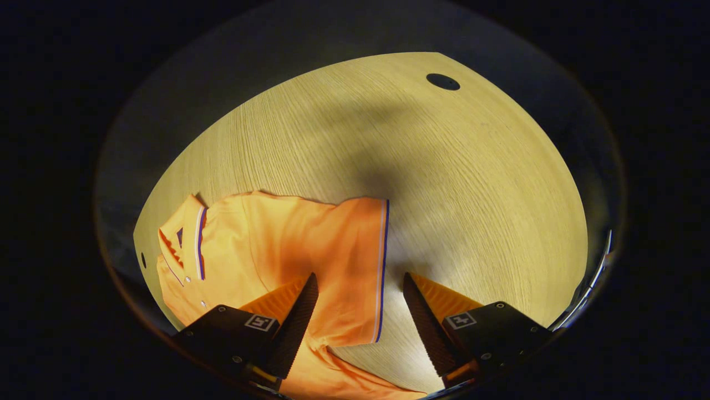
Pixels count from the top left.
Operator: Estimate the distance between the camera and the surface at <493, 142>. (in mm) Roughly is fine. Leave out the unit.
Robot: 154
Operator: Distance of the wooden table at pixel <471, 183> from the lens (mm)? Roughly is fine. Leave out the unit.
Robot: 147
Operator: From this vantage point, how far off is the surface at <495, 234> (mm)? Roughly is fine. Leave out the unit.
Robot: 132
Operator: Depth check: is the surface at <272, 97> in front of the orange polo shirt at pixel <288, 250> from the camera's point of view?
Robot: Nope.
